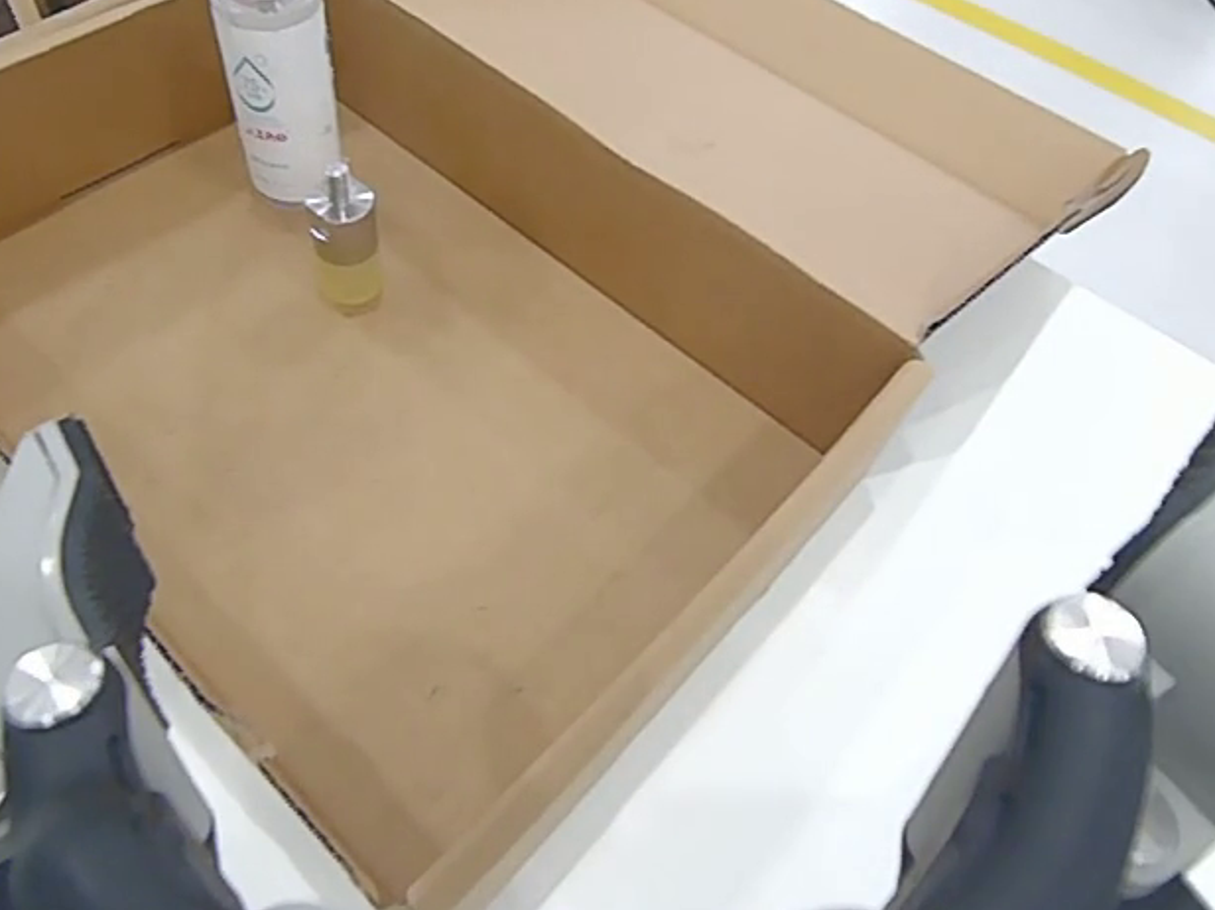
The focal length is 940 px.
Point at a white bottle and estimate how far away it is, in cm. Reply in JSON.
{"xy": [266, 4], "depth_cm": 32.9}
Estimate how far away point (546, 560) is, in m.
0.312
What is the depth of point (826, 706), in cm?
29.3
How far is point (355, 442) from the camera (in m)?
0.334
